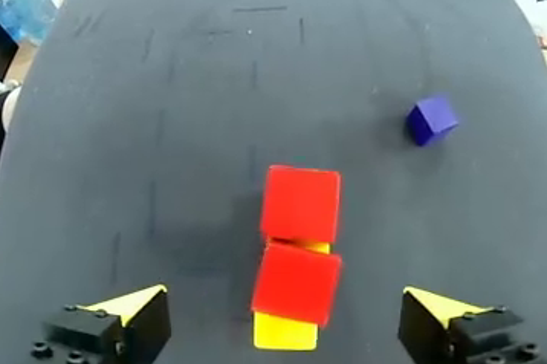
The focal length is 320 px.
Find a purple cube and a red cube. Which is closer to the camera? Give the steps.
Purple cube: at (430, 121), depth ≈ 24.4 cm
Red cube: at (297, 279), depth ≈ 12.4 cm
Compare the depths: 12.4 < 24.4
Answer: red cube
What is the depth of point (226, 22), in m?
0.32
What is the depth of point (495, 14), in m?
0.33
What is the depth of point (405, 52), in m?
0.30
